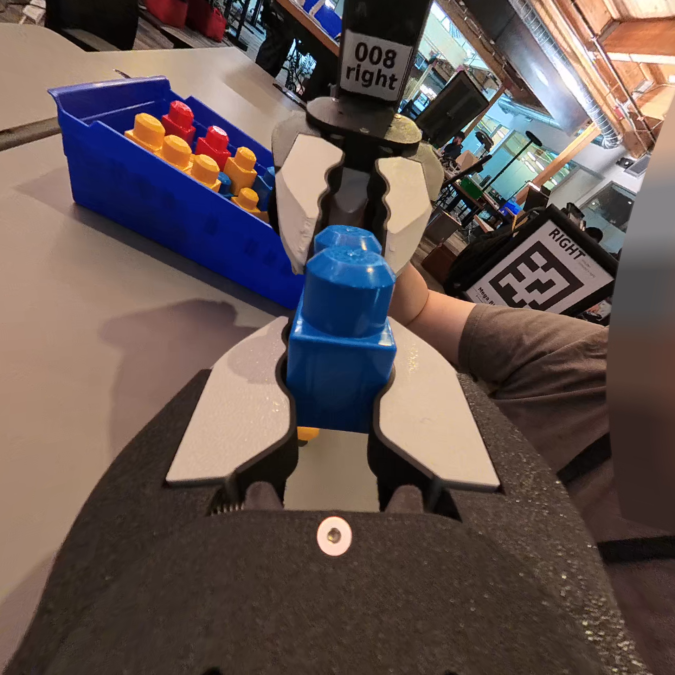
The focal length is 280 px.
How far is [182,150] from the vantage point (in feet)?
1.002

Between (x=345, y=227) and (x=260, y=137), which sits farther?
(x=260, y=137)

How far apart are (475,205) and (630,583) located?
15.728 ft

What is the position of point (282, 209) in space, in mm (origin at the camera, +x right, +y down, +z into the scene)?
(-25, -57, 126)

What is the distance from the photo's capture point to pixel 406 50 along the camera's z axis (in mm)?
160

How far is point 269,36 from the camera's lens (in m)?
1.572

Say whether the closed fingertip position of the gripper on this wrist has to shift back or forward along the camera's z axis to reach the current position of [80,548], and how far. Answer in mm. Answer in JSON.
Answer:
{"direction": "back", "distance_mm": 94}

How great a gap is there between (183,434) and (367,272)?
0.206ft

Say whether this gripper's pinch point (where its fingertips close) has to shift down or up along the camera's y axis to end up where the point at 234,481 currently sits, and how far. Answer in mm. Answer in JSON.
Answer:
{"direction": "down", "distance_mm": 39}

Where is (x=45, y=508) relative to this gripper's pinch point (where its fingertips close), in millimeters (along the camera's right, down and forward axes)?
(-172, 109, 23)

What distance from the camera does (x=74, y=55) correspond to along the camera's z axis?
47.3 centimetres

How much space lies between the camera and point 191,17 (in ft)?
11.823

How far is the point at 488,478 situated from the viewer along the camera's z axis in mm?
63

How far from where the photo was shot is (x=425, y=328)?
45.8cm

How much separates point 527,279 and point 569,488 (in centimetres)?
58.8

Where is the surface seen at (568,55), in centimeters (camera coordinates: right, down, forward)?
(335.5, -410.0, 411.0)

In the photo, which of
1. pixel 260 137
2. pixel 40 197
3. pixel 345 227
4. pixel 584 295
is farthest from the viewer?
pixel 260 137

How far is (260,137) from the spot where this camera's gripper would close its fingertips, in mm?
918

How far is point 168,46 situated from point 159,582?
14.188 feet

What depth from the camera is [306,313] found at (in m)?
0.084

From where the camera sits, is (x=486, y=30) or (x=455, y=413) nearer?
(x=455, y=413)

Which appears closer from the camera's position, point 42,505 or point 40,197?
point 42,505

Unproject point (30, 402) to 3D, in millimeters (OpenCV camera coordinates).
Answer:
(-207, 44, 191)

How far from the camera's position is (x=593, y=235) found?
2.274 meters

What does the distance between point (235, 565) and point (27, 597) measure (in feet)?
0.660

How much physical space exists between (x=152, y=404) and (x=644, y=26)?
6655 millimetres

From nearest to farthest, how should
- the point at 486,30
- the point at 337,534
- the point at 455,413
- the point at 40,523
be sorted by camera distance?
1. the point at 337,534
2. the point at 455,413
3. the point at 40,523
4. the point at 486,30
